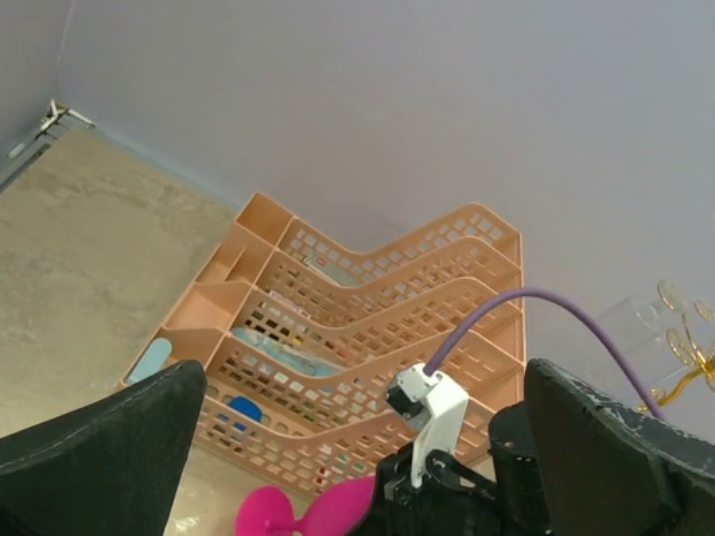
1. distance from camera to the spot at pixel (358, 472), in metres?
Around 0.539 metres
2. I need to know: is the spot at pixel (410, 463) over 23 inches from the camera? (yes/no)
No
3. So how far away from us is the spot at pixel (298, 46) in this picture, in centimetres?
Around 68.6 centimetres
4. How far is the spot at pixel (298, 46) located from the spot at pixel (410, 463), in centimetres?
Around 54.7 centimetres
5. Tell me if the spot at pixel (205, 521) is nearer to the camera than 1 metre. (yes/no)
Yes
